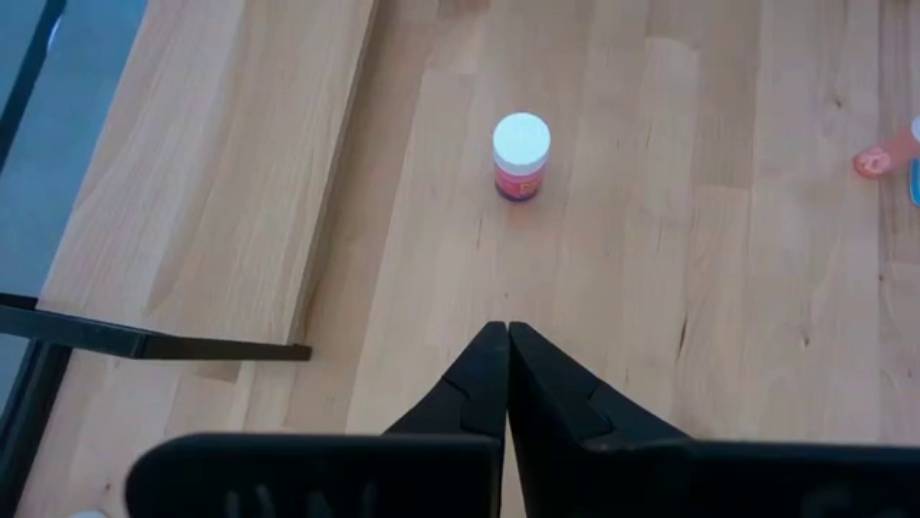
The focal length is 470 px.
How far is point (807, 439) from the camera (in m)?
0.325
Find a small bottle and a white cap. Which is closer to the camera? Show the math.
Small bottle: pixel (886, 157), depth ≈ 35.0 cm
White cap: pixel (522, 130), depth ≈ 31.7 cm
Compare the depths: 31.7 < 35.0
Closer to the camera: white cap
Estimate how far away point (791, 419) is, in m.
0.329
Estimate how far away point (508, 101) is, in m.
0.407
